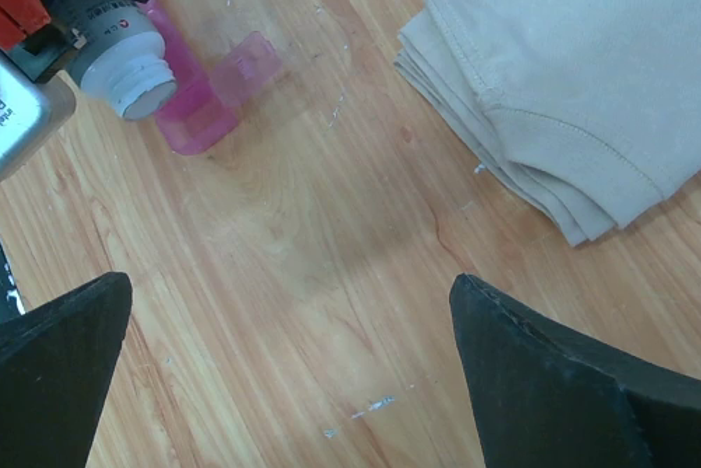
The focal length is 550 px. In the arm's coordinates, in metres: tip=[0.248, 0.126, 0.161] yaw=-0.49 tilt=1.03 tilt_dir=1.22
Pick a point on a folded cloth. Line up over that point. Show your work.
Folded cloth: at (596, 41)
Where the gripper would land: (364, 293)
Gap right in the picture ≈ 0.115 m
Gap up in the picture ≈ 0.116 m
Picture right, in the arm's axes = (cos(yaw), sin(yaw)) = (cos(-0.49), sin(-0.49)) = (0.882, -0.471)
Picture up, in the arm's axes = (-sin(yaw), cos(yaw)) = (0.471, 0.882)
Move = gap right · picture right + gap up · picture up = 0.115 · (0.882, -0.471) + 0.116 · (0.471, 0.882) = (0.156, 0.048) m
New position = tip + move = (0.248, 0.126) + (0.156, 0.048) = (0.404, 0.174) m
Distance to move = √(0.156² + 0.048²) = 0.163 m
Lined up to begin with (within 0.02 m)? 0.163 ≥ 0.02, so no
